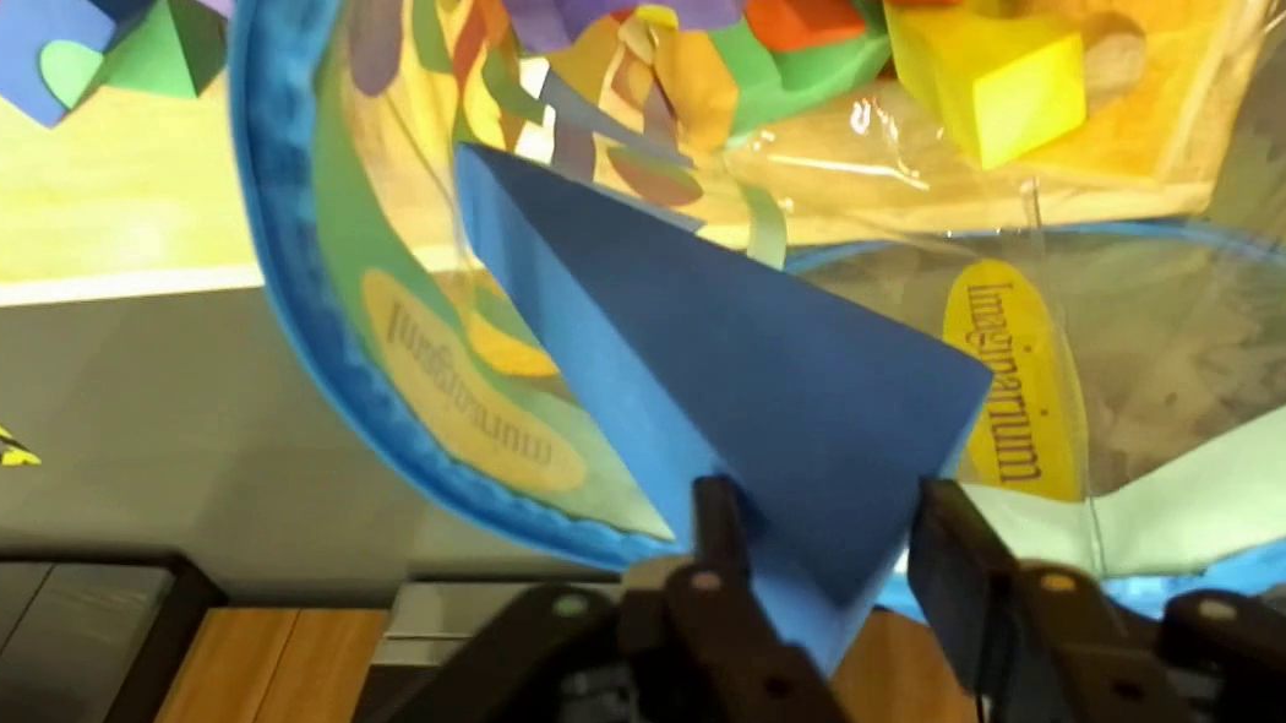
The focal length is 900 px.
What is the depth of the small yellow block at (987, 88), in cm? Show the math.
Actual size ≈ 6.6 cm
Opposite edges: (902, 82), (1084, 95)
Size in the image = √((1084 − 902)² + (95 − 82)²) = 182 px
Distance = focal length × actual size ÷ size in the image = 900 × 6.6 ÷ 182 = 32.6 cm
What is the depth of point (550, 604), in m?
0.12
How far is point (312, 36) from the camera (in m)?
0.15
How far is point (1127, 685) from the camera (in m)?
0.10
